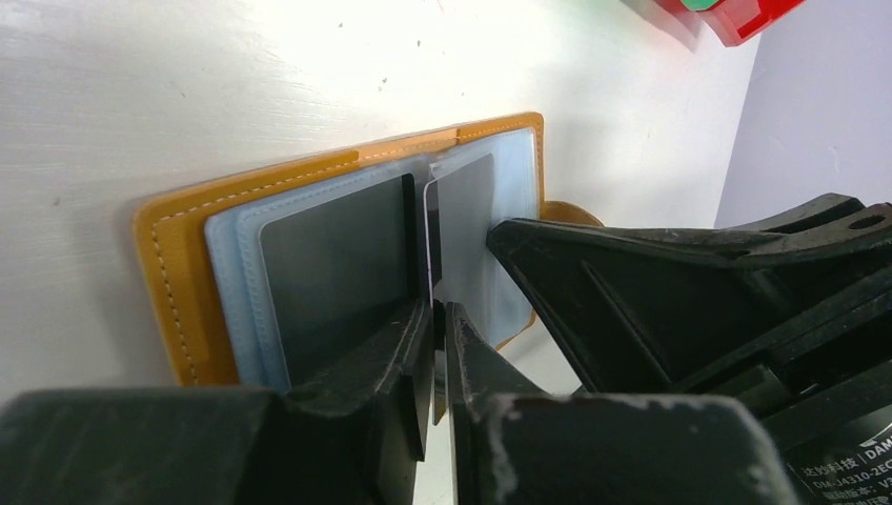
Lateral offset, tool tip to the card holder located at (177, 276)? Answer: Left 5.1 cm.
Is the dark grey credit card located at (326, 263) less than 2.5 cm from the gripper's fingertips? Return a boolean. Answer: False
